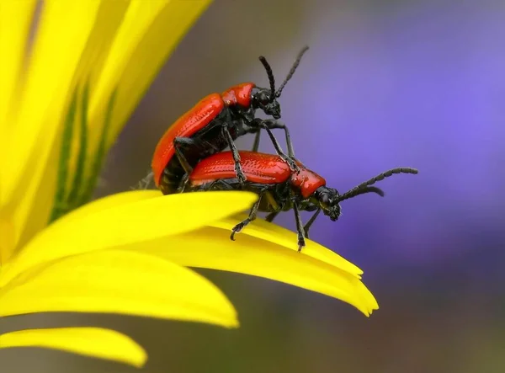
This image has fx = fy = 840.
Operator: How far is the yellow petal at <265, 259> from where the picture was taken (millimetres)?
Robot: Approx. 41 millimetres
